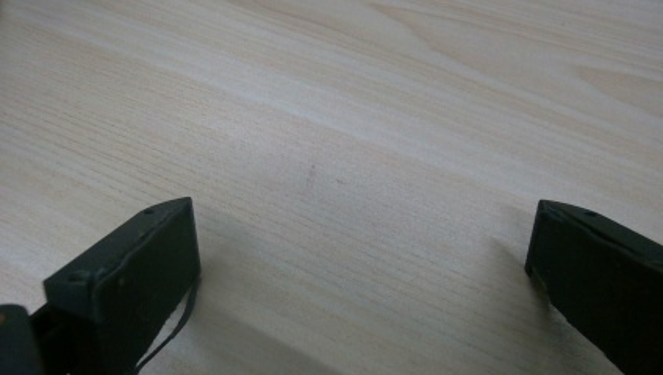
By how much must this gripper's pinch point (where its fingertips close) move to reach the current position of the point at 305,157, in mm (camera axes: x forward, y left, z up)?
(4, 17, 17)

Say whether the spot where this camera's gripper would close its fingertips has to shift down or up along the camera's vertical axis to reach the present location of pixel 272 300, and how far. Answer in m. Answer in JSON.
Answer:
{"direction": "down", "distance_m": 0.025}

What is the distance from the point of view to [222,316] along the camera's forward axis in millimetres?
94

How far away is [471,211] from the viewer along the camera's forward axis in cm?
10.7

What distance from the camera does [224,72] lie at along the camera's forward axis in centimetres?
13.3

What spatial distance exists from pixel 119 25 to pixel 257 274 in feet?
0.417

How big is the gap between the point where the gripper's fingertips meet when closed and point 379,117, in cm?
3.5

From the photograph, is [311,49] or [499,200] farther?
[311,49]

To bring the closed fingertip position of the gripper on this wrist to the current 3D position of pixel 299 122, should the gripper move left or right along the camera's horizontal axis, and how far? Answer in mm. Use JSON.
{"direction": "left", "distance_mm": 20}

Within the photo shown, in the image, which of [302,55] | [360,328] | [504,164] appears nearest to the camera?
[360,328]

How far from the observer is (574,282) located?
2.80 inches

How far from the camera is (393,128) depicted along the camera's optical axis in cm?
12.1

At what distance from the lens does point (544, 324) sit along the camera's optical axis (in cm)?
9.3

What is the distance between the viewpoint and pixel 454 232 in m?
0.104

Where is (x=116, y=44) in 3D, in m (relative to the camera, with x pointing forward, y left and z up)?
(0.140, 0.089, 0.060)

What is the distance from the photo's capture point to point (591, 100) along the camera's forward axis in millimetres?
127

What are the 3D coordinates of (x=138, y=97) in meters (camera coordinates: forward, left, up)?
(0.128, 0.073, 0.034)

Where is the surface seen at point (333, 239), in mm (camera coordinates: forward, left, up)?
(103, -1, -16)

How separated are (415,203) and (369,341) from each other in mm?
43

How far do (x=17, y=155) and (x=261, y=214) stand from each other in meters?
0.089

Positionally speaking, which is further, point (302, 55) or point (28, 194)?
point (302, 55)

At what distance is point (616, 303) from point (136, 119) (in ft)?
0.476

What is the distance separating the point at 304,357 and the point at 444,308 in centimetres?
4.1

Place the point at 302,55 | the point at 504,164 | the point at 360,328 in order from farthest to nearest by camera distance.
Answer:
the point at 302,55
the point at 504,164
the point at 360,328

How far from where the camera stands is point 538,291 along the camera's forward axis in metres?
0.096

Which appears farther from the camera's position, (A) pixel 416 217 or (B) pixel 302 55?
(B) pixel 302 55
